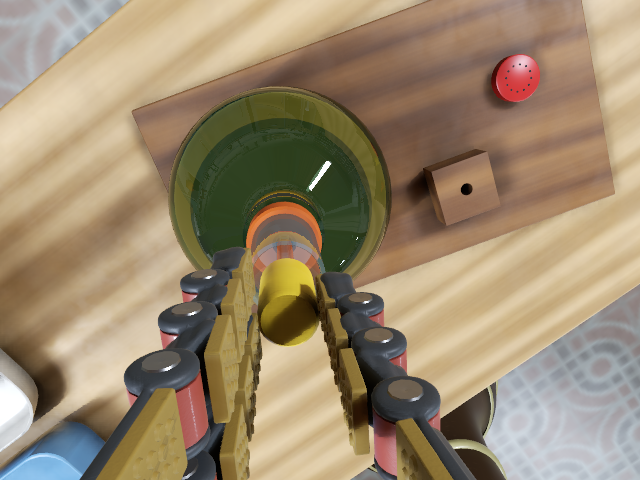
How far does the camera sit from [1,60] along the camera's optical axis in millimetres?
1230

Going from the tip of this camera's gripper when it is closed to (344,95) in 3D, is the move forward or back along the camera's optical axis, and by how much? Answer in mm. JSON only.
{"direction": "forward", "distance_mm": 325}

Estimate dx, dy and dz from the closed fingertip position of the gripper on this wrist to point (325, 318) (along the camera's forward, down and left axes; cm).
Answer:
(-0.5, -0.2, -1.3)

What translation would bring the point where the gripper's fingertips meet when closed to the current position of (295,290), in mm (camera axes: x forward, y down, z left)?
(16, -9, -2)

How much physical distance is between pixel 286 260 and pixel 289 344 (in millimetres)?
42

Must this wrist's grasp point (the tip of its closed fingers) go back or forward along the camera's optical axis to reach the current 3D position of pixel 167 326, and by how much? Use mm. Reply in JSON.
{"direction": "back", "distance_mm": 48}

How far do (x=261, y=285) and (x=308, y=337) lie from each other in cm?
3.2

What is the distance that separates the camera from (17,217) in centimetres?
50.8

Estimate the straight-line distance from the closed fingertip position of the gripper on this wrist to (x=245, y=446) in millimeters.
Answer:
50

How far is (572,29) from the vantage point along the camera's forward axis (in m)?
0.493

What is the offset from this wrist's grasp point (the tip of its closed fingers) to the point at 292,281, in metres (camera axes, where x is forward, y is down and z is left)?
(0.024, -0.012, 0.000)

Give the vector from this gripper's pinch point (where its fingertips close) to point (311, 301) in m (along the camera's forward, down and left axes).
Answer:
(0.017, -0.005, -0.008)

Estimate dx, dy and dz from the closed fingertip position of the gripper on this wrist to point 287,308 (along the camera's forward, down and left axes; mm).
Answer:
(16, -2, 1)

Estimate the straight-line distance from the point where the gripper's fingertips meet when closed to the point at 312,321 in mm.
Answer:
20

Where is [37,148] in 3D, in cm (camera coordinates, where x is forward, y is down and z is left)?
(49.1, -9.2, 28.5)

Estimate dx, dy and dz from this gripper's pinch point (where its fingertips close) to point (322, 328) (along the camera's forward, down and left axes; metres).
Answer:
(0.003, 0.003, -0.012)

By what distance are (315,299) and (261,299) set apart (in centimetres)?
2.1

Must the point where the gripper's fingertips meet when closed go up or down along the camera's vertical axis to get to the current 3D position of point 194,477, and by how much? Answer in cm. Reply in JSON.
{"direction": "down", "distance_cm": 2.3}

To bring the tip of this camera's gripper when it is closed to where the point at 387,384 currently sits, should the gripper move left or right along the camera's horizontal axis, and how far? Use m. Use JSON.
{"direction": "right", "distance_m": 0.026}

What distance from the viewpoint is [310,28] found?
19.01 inches
